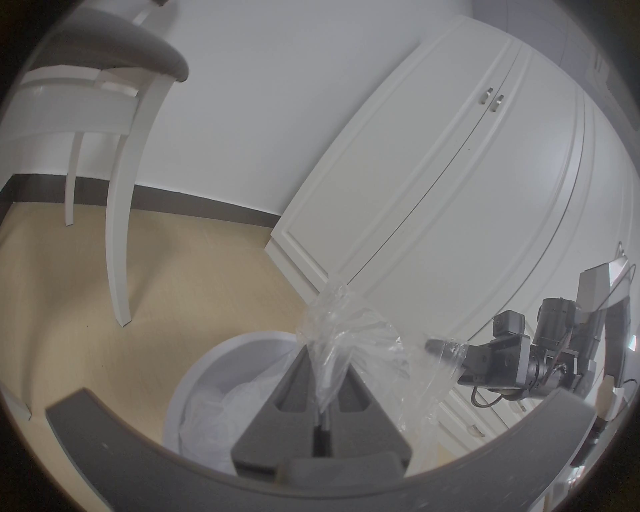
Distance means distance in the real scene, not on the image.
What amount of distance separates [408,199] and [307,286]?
473 mm

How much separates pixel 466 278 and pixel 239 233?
2.917 ft

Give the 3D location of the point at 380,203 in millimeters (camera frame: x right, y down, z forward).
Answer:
(194, -171, 520)

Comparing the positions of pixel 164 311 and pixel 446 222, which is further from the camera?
pixel 446 222

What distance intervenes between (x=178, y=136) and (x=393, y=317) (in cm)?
89.3

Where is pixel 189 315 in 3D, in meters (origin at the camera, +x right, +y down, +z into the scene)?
(-0.311, 0.141, 0.339)

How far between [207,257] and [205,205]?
261 millimetres

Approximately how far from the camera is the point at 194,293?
39.2cm

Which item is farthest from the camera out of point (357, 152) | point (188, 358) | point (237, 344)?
point (357, 152)

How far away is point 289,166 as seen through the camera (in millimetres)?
793

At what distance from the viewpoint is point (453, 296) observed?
415mm

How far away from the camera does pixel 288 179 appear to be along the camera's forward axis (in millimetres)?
854

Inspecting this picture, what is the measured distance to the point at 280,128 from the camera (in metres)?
0.60

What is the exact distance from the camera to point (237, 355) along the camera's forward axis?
0.16 meters

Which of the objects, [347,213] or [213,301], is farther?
[347,213]

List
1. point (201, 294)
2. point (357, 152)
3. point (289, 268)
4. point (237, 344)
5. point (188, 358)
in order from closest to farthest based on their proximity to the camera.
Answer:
point (237, 344) → point (188, 358) → point (201, 294) → point (357, 152) → point (289, 268)

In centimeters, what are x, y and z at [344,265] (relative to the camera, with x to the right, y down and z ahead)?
(8.4, 2.9, 58.4)

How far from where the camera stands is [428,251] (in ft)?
1.49

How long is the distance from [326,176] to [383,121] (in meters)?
0.30

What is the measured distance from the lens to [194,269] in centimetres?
44.6

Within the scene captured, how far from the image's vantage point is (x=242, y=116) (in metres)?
0.47

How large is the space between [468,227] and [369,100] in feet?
1.93
